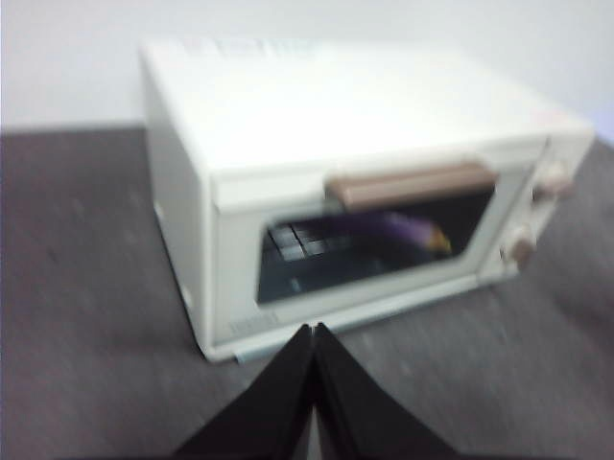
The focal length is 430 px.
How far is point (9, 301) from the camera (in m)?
0.403
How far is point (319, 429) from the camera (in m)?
0.103
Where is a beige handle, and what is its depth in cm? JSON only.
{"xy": [359, 194], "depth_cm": 28.0}
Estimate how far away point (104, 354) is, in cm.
37.6
